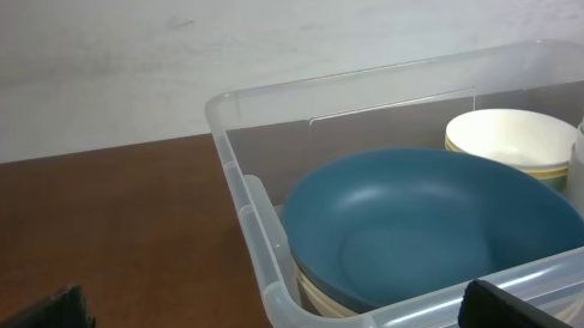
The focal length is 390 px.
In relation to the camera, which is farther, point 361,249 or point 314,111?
point 314,111

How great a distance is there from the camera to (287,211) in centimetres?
30.2

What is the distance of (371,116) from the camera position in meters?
0.403

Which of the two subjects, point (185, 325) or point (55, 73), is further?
point (55, 73)

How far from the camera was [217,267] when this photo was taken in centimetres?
35.1

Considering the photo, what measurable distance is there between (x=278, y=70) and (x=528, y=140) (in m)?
0.345

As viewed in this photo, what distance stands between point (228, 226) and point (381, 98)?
20.5 centimetres

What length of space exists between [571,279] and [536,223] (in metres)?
0.160

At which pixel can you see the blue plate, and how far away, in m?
(421, 231), 0.332 m

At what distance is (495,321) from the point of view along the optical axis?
0.082m

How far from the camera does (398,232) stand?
0.333m

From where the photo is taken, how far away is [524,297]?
0.488 feet

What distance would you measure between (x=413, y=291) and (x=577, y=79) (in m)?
0.311

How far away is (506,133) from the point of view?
424 mm

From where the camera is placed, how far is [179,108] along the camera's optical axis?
595 millimetres

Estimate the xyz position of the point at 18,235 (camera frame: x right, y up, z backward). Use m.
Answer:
(-0.300, -0.078, -0.414)

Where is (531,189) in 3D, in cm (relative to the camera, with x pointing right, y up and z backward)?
(18.8, -2.0, -30.9)

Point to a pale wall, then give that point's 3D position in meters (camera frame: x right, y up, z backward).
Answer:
(134, 32), at (-0.219, 0.183, -0.535)

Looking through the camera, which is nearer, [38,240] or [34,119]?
[38,240]
